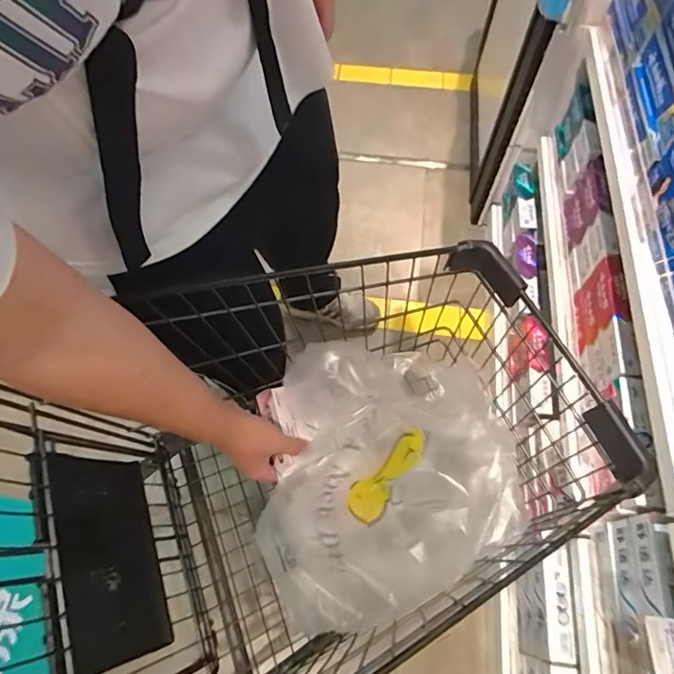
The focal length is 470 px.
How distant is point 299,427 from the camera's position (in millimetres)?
622

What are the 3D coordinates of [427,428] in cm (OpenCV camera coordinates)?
(11.6, 11.8, 60.3)

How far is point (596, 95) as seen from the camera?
33.01 inches

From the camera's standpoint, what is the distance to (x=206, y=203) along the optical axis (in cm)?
50.6

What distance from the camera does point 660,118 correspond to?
673 mm

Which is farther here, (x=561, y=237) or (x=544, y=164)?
(x=544, y=164)

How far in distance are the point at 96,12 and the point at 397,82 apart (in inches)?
69.39

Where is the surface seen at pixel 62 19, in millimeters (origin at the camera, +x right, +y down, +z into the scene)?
(-139, -160, 237)

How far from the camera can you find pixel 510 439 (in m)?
0.58

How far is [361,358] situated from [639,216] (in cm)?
47.6

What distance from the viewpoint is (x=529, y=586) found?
2.585 ft

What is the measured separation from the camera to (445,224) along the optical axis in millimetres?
1459

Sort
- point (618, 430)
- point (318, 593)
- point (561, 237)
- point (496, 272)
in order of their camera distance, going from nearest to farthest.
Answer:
point (618, 430), point (318, 593), point (496, 272), point (561, 237)

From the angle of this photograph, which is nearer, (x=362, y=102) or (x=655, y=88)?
(x=655, y=88)

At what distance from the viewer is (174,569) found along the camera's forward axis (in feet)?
2.03

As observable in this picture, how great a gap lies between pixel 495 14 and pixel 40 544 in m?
1.82

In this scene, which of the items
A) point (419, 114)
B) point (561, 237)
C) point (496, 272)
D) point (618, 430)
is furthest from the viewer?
point (419, 114)

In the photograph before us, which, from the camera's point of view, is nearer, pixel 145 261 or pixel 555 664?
pixel 145 261

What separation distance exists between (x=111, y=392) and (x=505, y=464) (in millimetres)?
438

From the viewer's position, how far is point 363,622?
0.49 m

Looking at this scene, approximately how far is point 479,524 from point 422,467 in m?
0.09

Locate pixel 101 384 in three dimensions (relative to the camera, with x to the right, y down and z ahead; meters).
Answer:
(-0.196, 0.040, 0.389)

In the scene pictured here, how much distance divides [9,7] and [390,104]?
174.8cm
